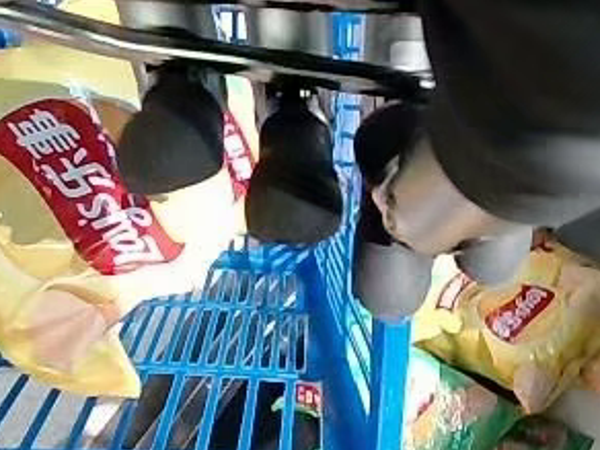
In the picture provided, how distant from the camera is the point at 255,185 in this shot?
4.91 inches

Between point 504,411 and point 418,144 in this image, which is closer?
point 418,144

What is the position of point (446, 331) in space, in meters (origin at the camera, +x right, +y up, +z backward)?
(0.161, -0.118, -0.689)

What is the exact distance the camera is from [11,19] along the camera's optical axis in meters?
0.114

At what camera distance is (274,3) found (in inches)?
4.32

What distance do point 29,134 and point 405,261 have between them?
13.2 centimetres

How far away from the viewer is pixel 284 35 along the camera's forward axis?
0.119 meters

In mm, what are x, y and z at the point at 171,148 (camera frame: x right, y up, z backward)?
(-24, 14, -118)

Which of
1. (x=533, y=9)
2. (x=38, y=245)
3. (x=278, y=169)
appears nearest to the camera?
(x=533, y=9)

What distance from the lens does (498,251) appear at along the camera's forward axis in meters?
0.123

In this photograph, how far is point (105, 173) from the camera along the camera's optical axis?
200 mm

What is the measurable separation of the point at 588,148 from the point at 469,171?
0.017 metres

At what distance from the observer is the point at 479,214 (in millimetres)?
94

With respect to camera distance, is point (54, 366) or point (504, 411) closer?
point (54, 366)

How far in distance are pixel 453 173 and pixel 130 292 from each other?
0.478 feet

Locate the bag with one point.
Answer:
(38,214)

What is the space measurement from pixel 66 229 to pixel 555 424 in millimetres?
730

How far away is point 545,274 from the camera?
696 millimetres
